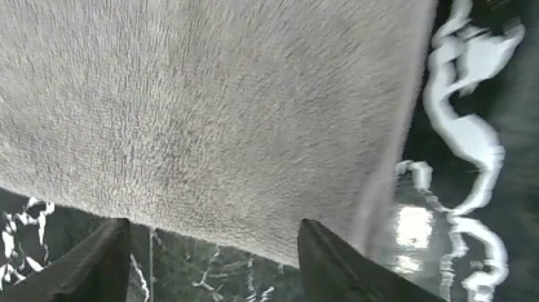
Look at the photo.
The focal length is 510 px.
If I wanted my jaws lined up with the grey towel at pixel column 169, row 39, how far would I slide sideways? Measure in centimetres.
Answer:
1.5 left
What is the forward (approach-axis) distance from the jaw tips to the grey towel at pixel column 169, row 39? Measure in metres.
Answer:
0.068
